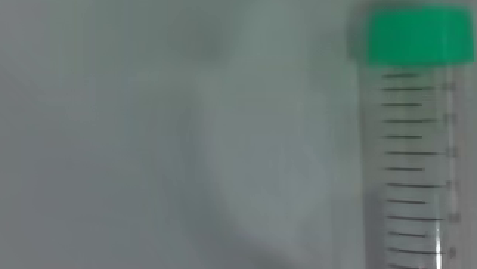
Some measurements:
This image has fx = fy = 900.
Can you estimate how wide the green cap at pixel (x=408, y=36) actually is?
Around 12 mm, I'd say.
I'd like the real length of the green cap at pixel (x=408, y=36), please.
Roughly 22 mm at its longest.
